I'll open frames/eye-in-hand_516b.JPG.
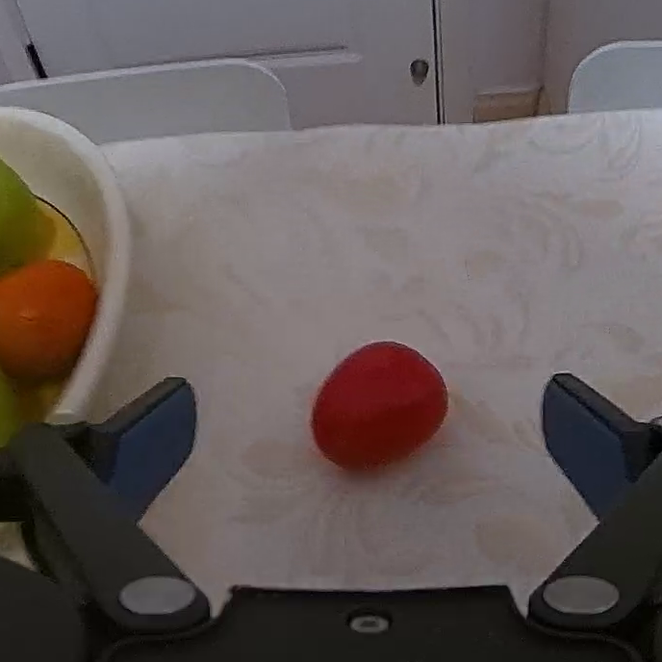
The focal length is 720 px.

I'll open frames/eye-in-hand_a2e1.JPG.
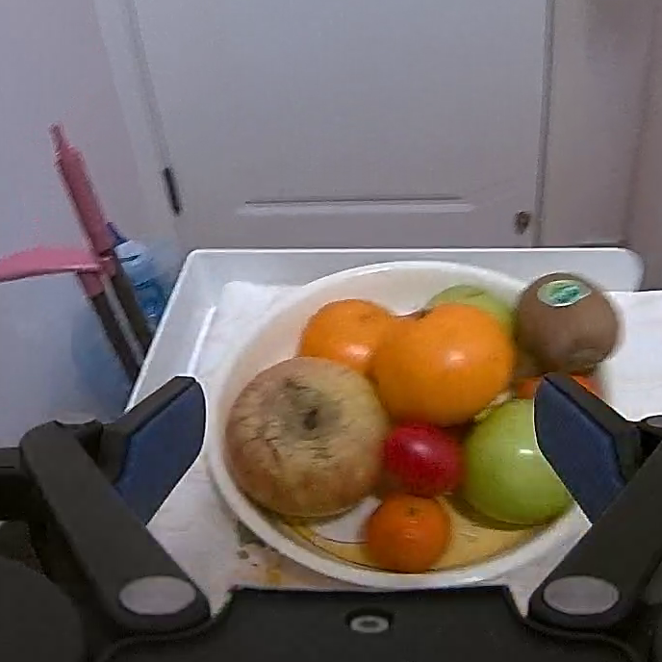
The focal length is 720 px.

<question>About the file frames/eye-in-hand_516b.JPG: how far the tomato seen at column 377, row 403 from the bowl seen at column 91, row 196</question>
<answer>121 mm.</answer>
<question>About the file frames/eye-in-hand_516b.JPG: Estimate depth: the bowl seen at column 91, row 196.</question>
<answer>225 mm.</answer>
